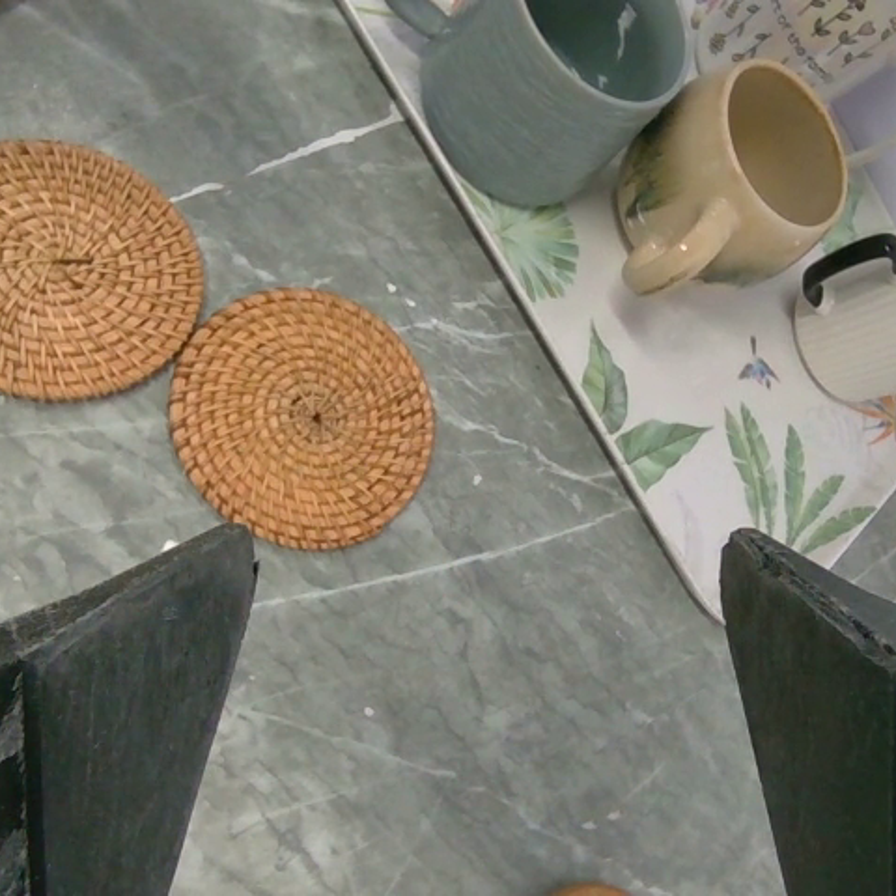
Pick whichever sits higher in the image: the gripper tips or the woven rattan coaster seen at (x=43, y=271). the woven rattan coaster seen at (x=43, y=271)
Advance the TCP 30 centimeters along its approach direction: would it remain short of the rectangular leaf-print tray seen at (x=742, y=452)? no
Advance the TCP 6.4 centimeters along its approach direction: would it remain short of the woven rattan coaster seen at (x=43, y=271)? yes
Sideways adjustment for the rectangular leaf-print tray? right by 12.9 centimeters
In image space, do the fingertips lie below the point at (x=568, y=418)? yes
